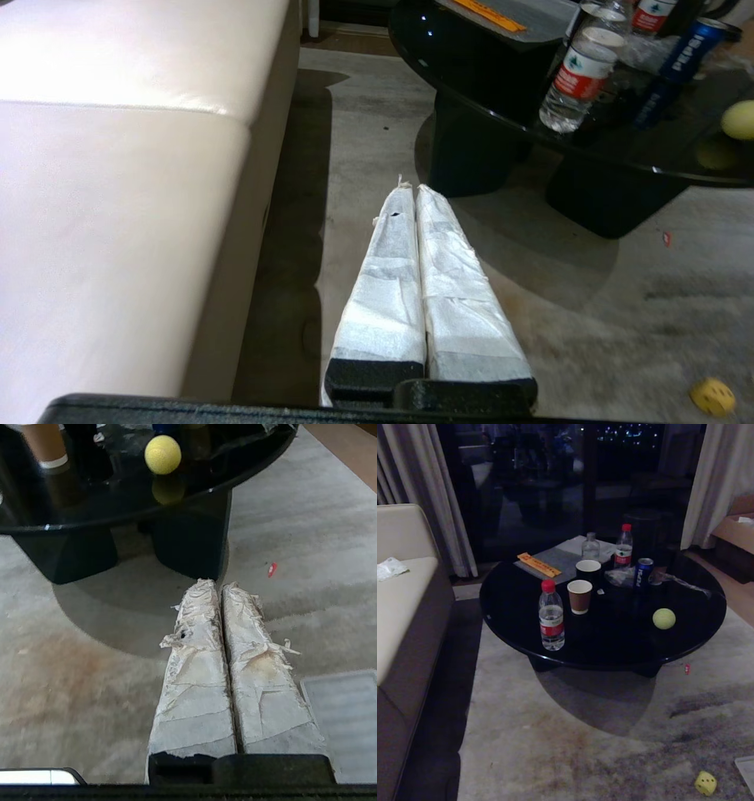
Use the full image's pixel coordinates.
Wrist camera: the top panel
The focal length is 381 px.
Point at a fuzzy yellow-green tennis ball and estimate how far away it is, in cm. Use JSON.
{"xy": [740, 119], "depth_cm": 62.8}
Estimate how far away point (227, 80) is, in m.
0.60
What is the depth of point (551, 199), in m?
1.12
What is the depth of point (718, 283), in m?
1.00
